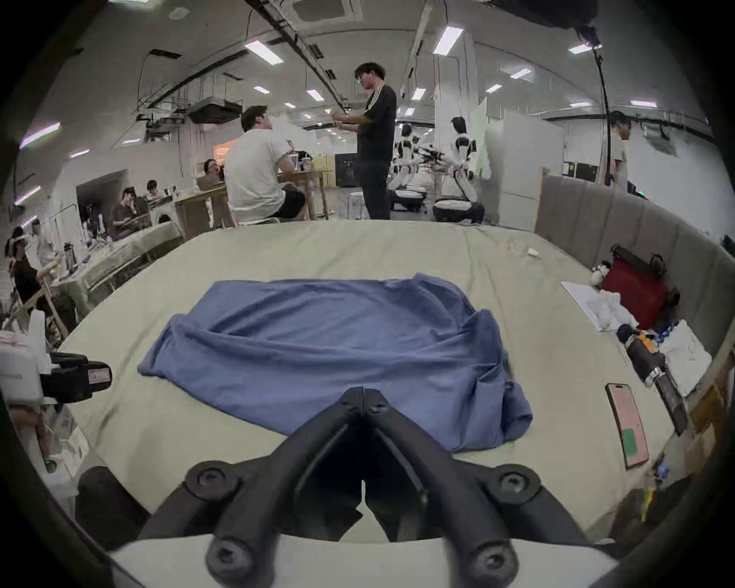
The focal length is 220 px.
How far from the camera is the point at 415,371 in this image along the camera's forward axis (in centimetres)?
26.5

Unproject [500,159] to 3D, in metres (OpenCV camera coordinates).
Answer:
(1.855, -1.877, 2.293)

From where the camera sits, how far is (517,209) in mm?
2462

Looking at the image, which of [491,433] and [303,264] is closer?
[491,433]

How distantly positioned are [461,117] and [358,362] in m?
3.243

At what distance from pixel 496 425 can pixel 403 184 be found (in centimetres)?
399.3

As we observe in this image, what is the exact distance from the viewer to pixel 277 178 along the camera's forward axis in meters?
1.411

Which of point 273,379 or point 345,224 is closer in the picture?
point 273,379

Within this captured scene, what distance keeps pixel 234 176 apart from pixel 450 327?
1555 millimetres

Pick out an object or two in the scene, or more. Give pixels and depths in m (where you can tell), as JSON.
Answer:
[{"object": "shirt", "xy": [337, 349], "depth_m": 0.303}, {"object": "phone", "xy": [627, 424]}]

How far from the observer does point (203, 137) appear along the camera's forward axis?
4682 mm

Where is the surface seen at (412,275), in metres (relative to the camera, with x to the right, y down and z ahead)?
(0.108, -0.046, 0.518)

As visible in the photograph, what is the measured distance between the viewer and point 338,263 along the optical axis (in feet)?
1.915

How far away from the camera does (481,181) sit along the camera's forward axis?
298.3cm

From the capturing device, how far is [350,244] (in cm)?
72.2

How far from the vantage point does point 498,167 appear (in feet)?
7.845

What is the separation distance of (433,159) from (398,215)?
41.49 inches

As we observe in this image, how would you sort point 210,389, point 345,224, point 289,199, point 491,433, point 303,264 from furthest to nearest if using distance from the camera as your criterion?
point 289,199
point 345,224
point 303,264
point 210,389
point 491,433
